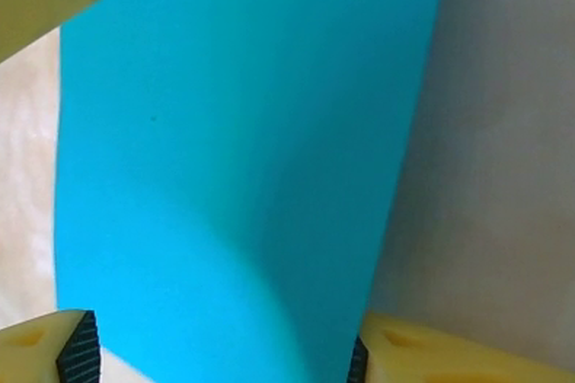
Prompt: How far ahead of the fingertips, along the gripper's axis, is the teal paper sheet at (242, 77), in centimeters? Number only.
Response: 3.2

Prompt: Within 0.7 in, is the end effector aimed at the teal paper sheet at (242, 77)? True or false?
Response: false

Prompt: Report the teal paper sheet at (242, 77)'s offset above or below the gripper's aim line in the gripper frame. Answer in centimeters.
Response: 3.3 up

